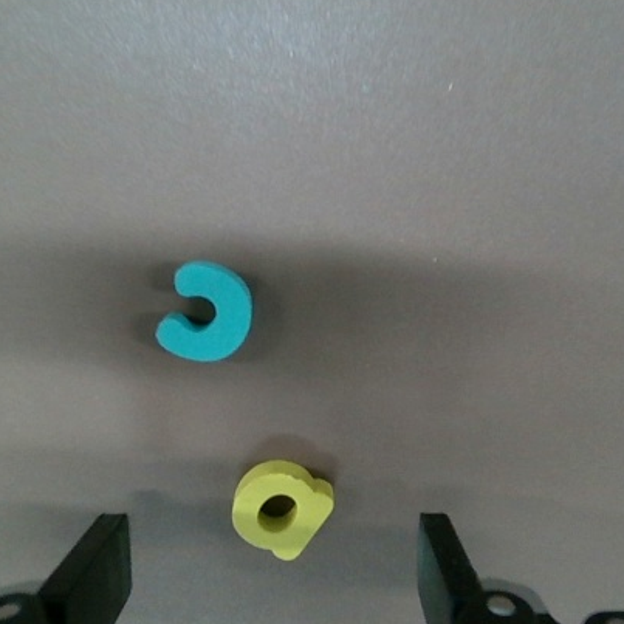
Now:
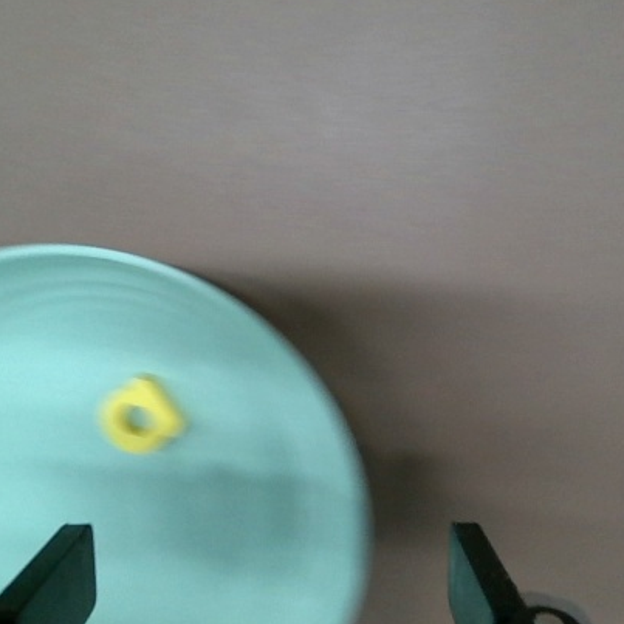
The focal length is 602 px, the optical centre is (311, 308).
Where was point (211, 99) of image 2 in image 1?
out of view
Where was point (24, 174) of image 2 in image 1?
out of view
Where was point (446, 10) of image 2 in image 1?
out of view
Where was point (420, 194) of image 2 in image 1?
out of view
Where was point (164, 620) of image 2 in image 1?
out of view
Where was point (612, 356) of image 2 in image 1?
out of view
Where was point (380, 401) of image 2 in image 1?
out of view
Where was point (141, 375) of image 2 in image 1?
out of view
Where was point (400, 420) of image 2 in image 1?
out of view
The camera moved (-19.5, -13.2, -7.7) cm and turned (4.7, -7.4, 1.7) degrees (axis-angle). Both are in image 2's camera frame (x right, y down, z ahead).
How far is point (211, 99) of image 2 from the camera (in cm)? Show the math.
In image 1: out of view, so can't triangulate
Estimated depth ≈ 20.3 cm
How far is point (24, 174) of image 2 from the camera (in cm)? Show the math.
In image 1: out of view, so can't triangulate
Estimated depth ≈ 20.9 cm
